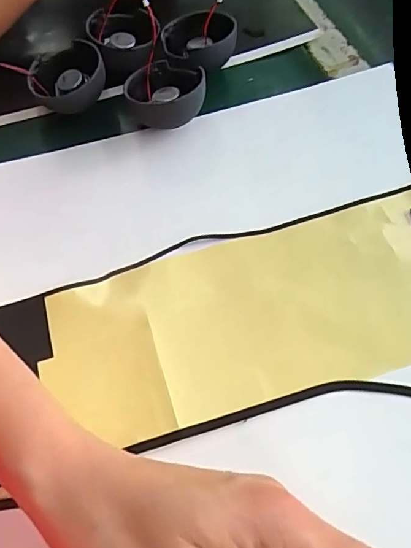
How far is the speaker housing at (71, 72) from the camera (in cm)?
39.7
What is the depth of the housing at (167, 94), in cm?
38.2
